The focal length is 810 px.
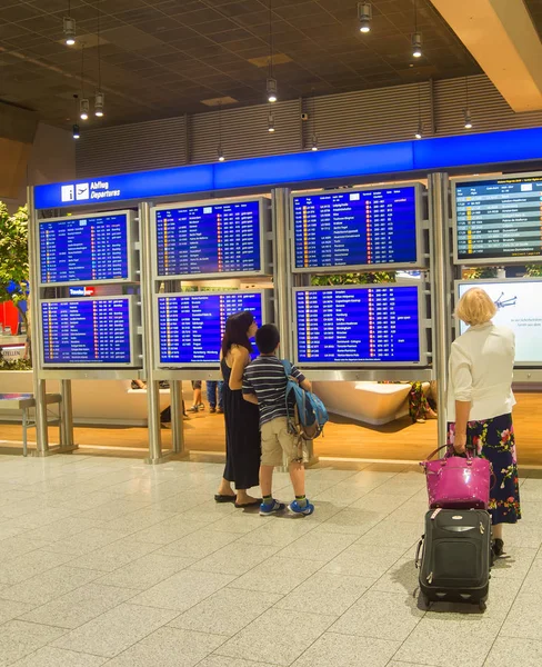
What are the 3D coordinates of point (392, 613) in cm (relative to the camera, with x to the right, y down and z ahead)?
(54, 124, 360)

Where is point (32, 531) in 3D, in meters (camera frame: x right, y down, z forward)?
(-1.54, 1.28, 5.27)

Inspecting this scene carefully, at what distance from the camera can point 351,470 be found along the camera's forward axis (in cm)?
697

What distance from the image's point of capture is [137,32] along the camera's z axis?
468 inches

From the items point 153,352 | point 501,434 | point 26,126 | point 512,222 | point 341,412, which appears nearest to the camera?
point 501,434

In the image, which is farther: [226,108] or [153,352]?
[226,108]

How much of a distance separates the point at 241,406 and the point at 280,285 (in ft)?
5.36

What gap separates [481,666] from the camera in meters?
2.99

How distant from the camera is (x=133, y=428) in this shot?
409 inches

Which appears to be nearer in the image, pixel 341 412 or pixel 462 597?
pixel 462 597

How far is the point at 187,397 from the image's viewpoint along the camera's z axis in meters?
13.3

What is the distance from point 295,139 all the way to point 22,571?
1295 cm

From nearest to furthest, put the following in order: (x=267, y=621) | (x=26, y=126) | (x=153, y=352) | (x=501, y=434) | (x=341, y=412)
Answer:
1. (x=267, y=621)
2. (x=501, y=434)
3. (x=153, y=352)
4. (x=341, y=412)
5. (x=26, y=126)

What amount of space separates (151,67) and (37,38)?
2.13 meters

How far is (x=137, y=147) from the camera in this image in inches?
692

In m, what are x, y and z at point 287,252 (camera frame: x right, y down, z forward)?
(0.14, -0.69, 7.01)

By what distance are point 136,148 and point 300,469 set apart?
1347 cm

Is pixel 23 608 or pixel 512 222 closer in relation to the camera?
pixel 23 608

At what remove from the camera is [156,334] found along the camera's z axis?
7516 millimetres

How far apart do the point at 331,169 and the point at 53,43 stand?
288 inches

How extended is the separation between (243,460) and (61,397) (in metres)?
3.47

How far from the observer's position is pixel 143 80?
47.3 ft

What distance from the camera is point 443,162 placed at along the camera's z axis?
653 cm
